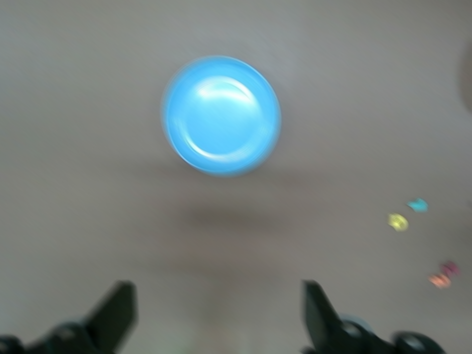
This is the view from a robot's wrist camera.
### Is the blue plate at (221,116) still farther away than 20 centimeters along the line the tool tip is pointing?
Yes.

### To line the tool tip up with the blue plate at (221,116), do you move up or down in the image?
up

